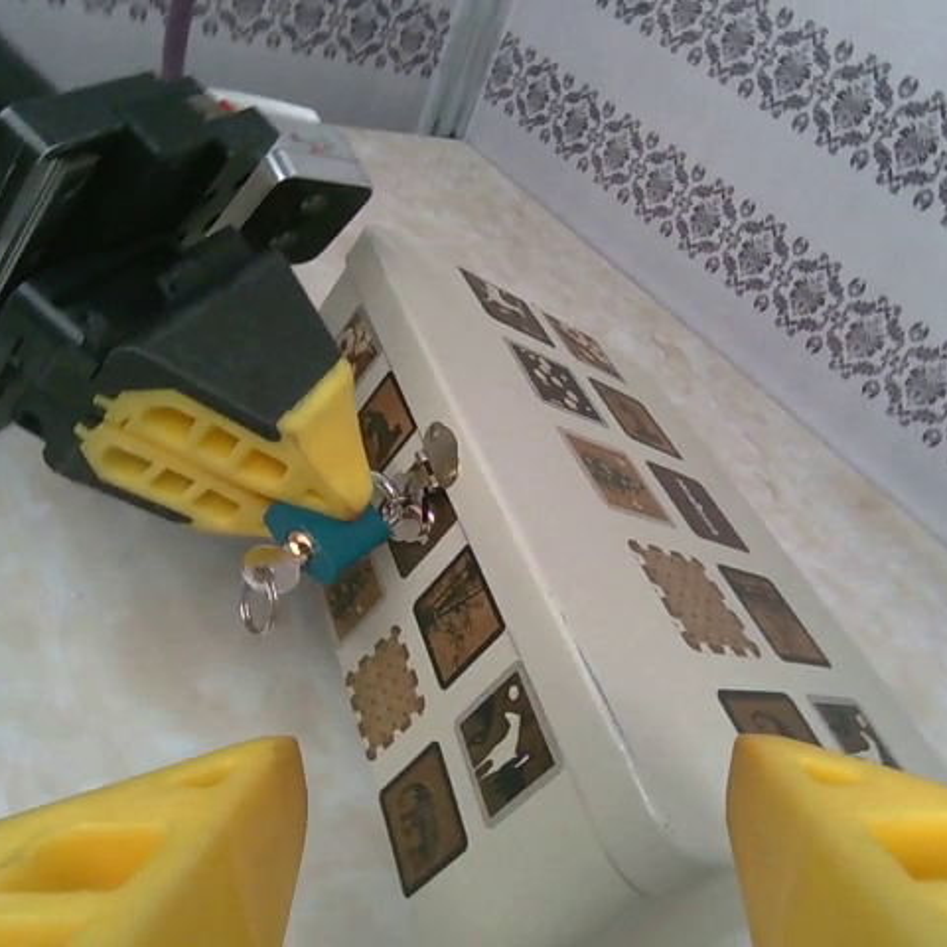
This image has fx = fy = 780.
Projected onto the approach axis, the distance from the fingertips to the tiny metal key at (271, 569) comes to 9.2 cm.
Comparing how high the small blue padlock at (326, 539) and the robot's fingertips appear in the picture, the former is higher.
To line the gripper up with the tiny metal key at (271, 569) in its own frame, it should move 5.9 cm to the left and 2.9 cm down.
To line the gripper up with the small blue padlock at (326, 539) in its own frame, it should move 4.7 cm to the left and 2.6 cm down.
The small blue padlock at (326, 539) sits 19.7 cm from the camera.
